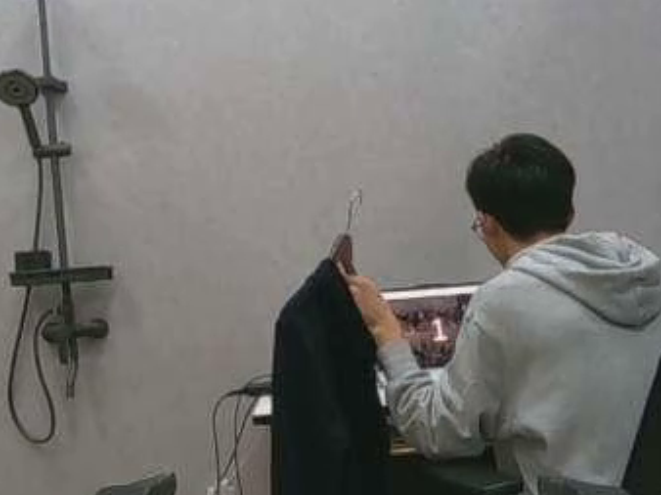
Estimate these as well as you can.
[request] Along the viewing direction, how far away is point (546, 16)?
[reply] 2.11m
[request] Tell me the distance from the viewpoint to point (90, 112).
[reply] 2.01m
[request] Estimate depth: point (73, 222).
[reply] 2.00m
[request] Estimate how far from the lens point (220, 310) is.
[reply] 2.01m
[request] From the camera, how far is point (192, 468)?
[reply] 1.98m
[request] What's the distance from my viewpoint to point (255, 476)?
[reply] 1.98m
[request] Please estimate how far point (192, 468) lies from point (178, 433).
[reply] 0.11m
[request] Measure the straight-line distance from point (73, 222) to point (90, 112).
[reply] 0.33m
